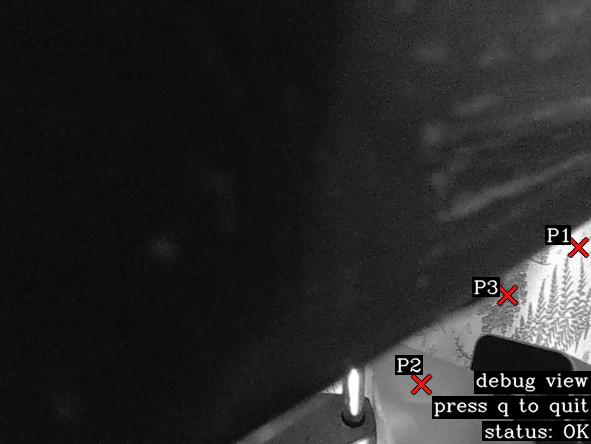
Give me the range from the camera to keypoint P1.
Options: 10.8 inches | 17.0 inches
10.8 inches
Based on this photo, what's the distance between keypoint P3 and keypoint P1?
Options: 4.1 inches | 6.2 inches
4.1 inches
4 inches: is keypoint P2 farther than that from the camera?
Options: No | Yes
No
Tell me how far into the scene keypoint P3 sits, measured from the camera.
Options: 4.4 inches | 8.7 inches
8.7 inches
